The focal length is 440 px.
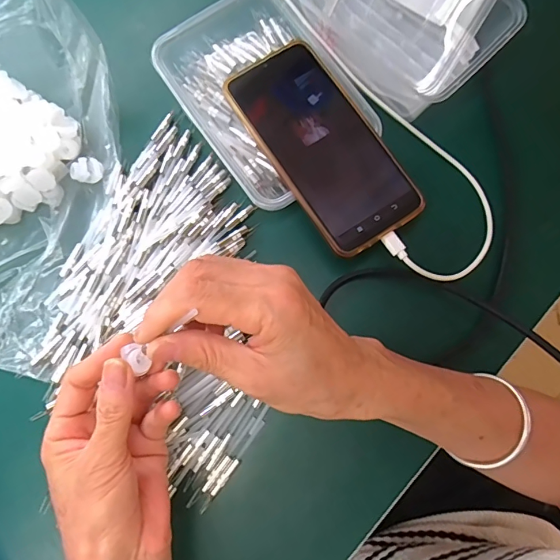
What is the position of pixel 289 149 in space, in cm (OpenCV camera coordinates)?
(0.7, -9.7, 32.2)

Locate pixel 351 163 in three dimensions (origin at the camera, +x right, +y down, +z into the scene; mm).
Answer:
(53, -85, 321)

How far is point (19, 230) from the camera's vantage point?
1.158 feet

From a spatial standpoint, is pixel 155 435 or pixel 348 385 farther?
pixel 155 435

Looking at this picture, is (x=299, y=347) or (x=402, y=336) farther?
(x=402, y=336)

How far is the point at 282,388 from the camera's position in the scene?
0.22 metres

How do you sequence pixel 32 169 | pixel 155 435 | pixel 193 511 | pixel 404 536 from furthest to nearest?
pixel 404 536 → pixel 32 169 → pixel 193 511 → pixel 155 435

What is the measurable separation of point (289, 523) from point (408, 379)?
0.14m

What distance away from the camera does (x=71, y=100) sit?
14.12 inches

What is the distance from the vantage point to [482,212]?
35.6 centimetres

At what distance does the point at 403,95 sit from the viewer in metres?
0.37

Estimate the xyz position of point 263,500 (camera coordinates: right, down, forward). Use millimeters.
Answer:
(-12, 157, 310)

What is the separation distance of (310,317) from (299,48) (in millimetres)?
233

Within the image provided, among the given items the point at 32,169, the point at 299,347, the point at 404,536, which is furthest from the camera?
the point at 404,536

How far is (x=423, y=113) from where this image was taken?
360mm

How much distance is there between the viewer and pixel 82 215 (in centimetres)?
35.1

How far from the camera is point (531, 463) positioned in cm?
28.4

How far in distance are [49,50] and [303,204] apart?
0.774 ft

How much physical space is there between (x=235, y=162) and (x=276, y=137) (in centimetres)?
3.7

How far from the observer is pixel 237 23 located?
371 millimetres

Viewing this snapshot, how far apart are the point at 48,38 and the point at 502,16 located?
0.35 meters

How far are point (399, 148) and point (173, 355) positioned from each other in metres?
0.26

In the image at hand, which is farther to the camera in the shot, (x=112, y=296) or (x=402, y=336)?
(x=402, y=336)
